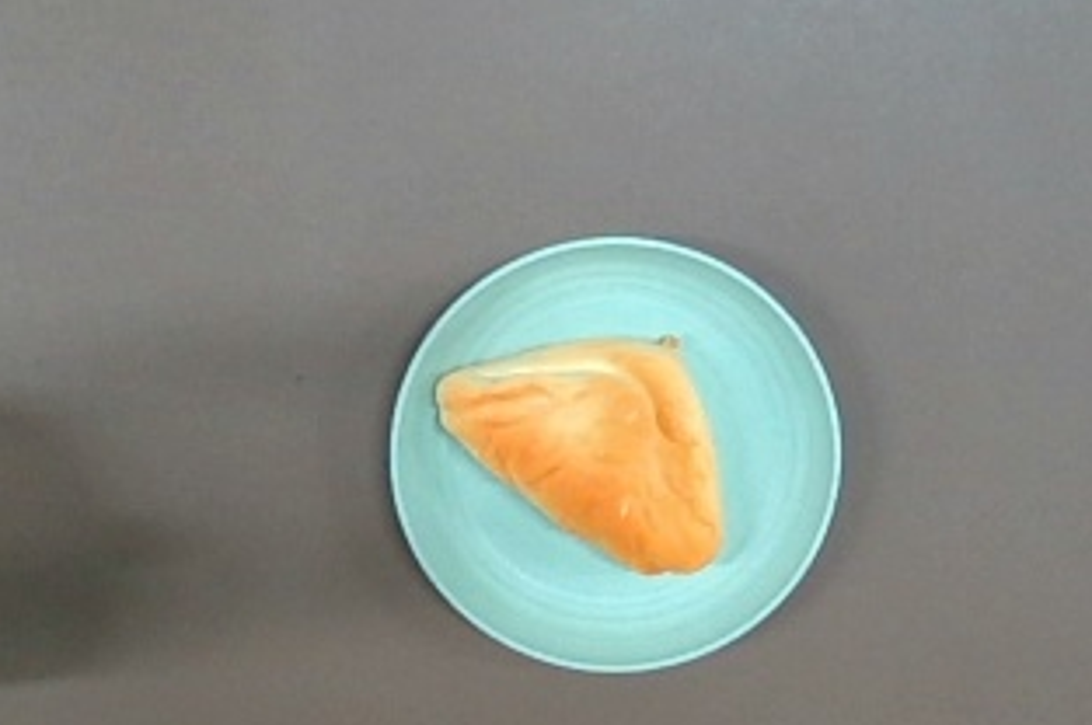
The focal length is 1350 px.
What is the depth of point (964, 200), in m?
0.59
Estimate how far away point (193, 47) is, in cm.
58.2
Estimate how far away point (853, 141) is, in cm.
58.5
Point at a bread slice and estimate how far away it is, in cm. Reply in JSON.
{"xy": [591, 430], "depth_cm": 57.4}
